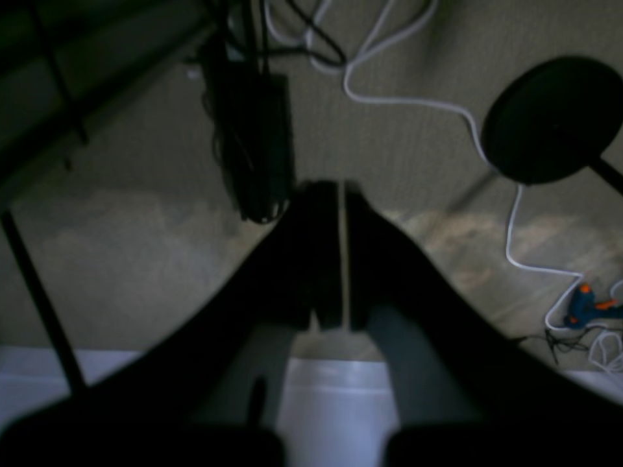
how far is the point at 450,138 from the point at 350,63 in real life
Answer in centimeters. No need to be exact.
21 cm.
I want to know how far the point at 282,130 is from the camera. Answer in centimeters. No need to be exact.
57 cm.
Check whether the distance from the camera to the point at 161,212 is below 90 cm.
Yes.
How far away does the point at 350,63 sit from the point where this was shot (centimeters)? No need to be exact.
52 cm.
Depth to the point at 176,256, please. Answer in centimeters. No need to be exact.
79 cm.
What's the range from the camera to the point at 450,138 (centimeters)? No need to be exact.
59 cm.
